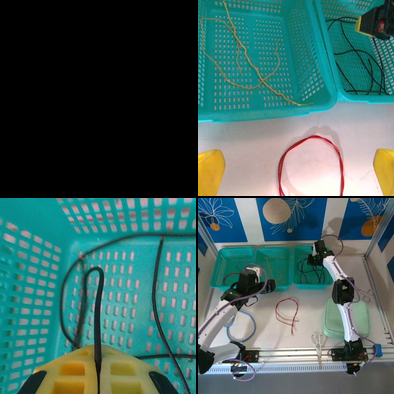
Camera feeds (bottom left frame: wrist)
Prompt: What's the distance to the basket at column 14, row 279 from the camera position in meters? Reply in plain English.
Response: The z-distance from the camera to the basket at column 14, row 279 is 0.147 m.

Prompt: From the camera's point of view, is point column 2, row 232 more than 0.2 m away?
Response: No

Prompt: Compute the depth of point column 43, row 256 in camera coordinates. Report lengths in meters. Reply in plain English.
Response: By my estimate, point column 43, row 256 is 0.170 m from the camera.

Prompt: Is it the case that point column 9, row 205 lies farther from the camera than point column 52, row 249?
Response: No

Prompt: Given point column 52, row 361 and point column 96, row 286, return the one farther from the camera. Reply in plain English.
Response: Ranking point column 52, row 361 and point column 96, row 286 by depth, the farther comes out as point column 96, row 286.

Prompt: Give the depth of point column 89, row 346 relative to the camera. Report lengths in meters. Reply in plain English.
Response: The picture puts point column 89, row 346 at a depth of 0.087 m.

